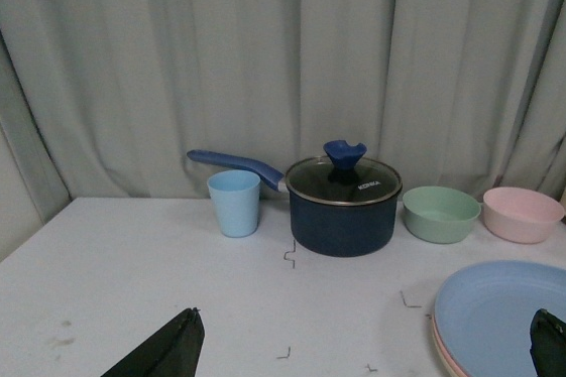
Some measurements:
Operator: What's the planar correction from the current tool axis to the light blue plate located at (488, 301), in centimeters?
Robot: 19.0 right, then 24.4 down
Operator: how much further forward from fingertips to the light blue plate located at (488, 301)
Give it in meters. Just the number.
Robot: 0.289
